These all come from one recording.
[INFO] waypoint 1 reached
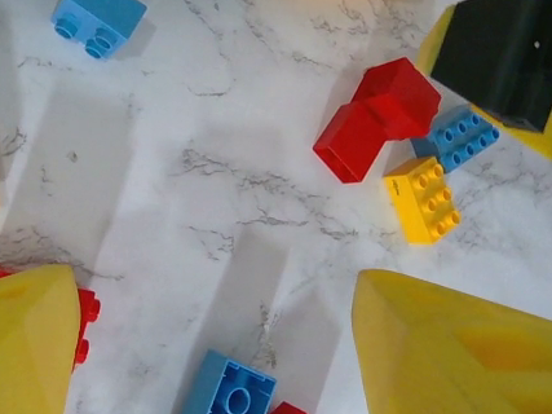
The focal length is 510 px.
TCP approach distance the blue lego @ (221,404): 0.070 meters.
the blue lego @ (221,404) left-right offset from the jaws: 0.002 meters to the right.
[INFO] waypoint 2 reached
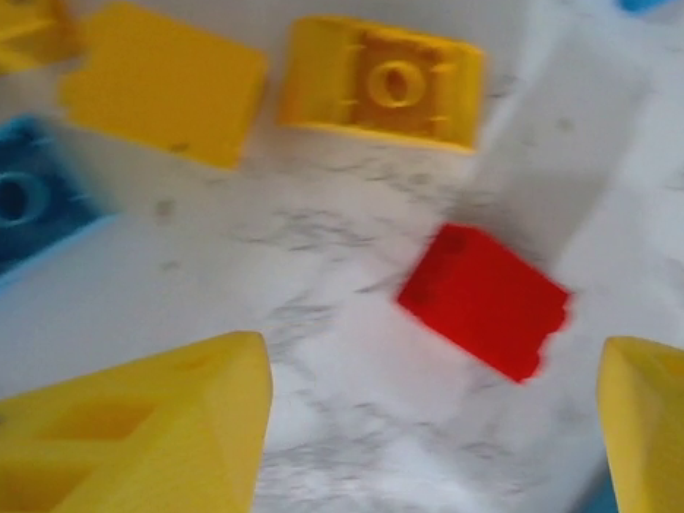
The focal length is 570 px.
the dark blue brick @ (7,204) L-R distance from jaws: 0.105 meters to the left.
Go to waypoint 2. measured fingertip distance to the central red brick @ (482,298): 0.068 meters.
